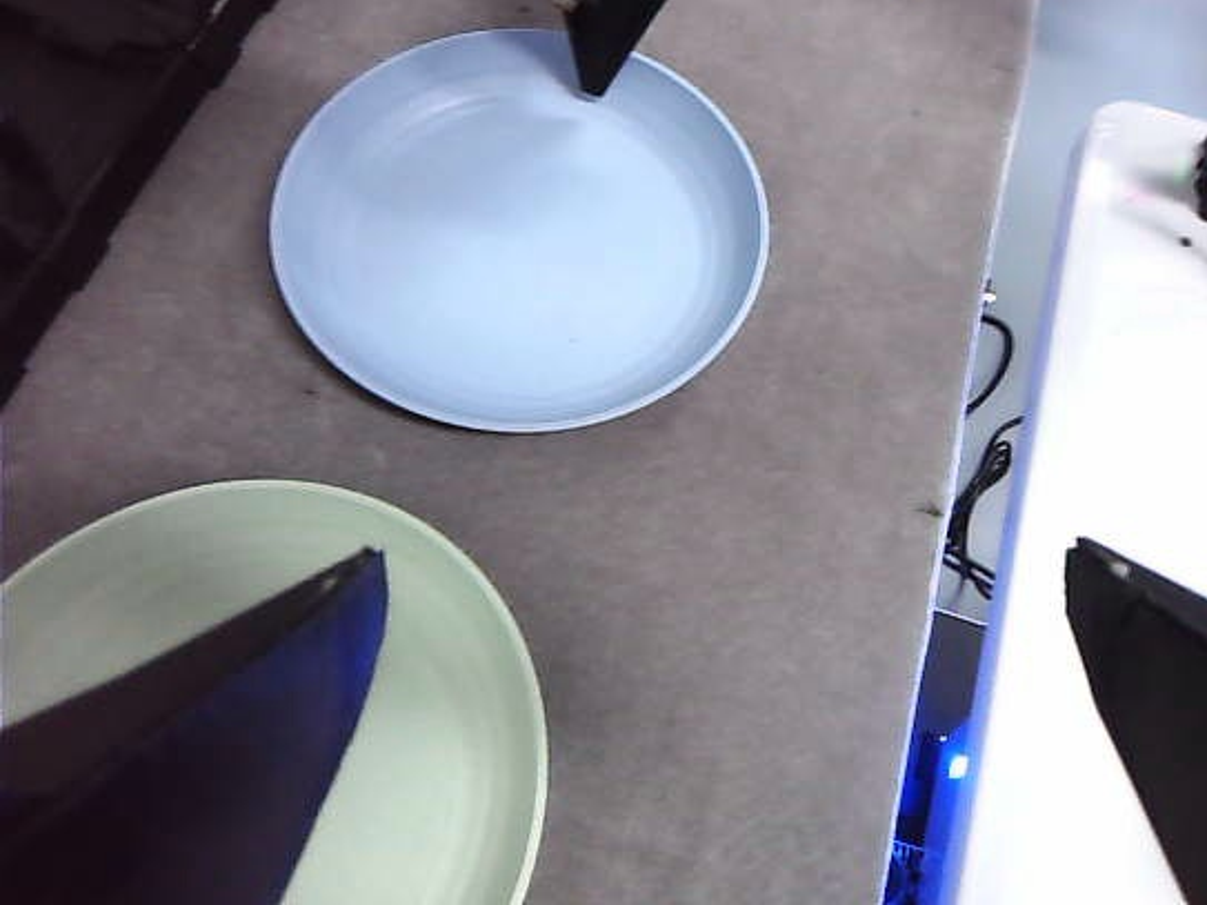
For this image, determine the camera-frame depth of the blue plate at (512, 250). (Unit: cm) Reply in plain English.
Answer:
The blue plate at (512, 250) sits about 43 cm away.
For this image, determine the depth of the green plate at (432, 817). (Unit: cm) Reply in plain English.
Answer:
The green plate at (432, 817) sits about 33 cm away.
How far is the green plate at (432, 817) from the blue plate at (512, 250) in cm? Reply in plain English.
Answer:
About 22 cm.
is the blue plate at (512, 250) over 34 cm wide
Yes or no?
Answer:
No
